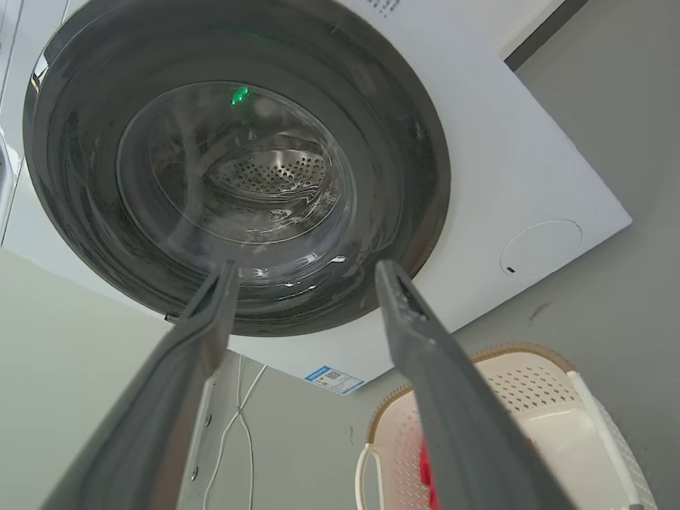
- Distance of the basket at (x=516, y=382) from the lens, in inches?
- 19.1 in
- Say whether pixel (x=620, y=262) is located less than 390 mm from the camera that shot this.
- no
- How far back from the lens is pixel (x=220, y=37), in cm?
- 29.5 cm
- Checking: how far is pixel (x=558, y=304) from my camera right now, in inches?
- 23.0 in
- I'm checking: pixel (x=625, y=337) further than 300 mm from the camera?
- yes
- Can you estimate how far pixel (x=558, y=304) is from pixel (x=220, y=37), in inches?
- 23.4 in
